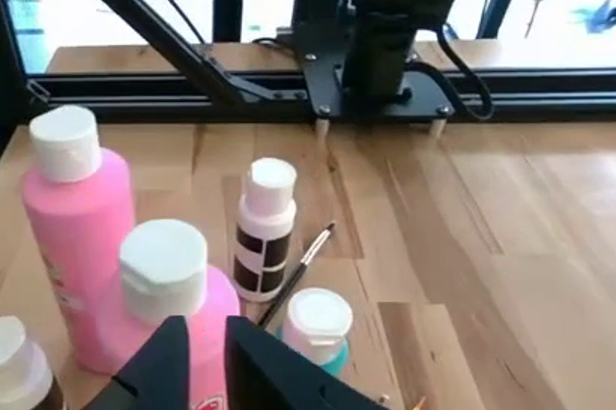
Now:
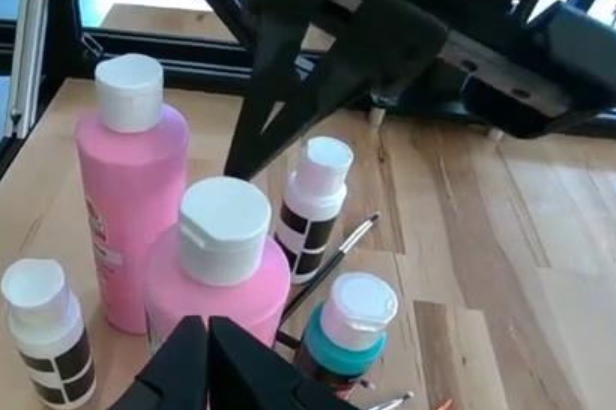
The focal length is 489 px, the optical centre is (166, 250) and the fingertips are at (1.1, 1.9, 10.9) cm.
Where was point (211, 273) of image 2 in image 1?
[158, 315]
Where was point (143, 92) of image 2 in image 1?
[78, 143]
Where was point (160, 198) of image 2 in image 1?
[109, 243]
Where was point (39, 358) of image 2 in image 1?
out of view
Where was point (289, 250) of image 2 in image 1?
[249, 271]
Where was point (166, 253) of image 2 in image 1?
[113, 300]
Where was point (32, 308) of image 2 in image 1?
out of view
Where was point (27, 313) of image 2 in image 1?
out of view
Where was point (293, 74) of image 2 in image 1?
[236, 97]
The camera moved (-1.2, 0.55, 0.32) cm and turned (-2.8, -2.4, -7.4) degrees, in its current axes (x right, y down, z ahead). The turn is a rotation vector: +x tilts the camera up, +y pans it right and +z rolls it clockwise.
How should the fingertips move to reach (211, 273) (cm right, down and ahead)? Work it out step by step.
In image 1: (158, 315)
Lens distortion: small
With the camera's turn undone = (158, 315) rotated by (2.8, 2.4, 7.4) degrees = (172, 291)
Shift in x = 172 - 211 = -39 px
Pixels from centre = 172 - 166 = 6 px
Depth = (focal length * move right - pixels from centre * move ahead) / shift = (489 * (-1.2) - 6 * 0.32) / (-39) = (-586.8 - 1.92) / (-39) = -588.72 / (-39) = 15.1 cm
Right of the camera = (x - centre x) * depth / focal length = (211 - 166) * 15.1 / 489 = 1.4 cm
Down from the camera = (y - centre y) * depth / focal length = (273 - 250) * 15.1 / 489 = 0.7 cm
From the fingertips = (right, down, depth) - fingertips = (1.4, 0.7, 15.1) - (1.1, 1.9, 10.9) = (0.3, -1.2, 4.2) cm
Would closing now pinch that exact spot? no
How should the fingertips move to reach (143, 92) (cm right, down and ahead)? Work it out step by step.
In image 1: (78, 143)
Lens distortion: small
With the camera's turn undone = (78, 143) rotated by (2.8, 2.4, 7.4) degrees = (114, 109)
Shift in x = 114 - 143 = -29 px
Pixels from centre = 114 - 166 = -52 px
Depth = (focal length * move right - pixels from centre * move ahead) / shift = (489 * (-1.2) - (-52) * 0.32) / (-29) = (-586.8 - (-16.64)) / (-29) = -570.16 / (-29) = 19.7 cm
Right of the camera = (x - centre x) * depth / focal length = (143 - 166) * 19.7 / 489 = -0.9 cm
Down from the camera = (y - centre y) * depth / focal length = (92 - 250) * 19.7 / 489 = -6.4 cm
From the fingertips = (right, down, depth) - fingertips = (-0.9, -6.4, 19.7) - (1.1, 1.9, 10.9) = (-2.0, -8.3, 8.8) cm
Would closing now pinch that exact spot? no
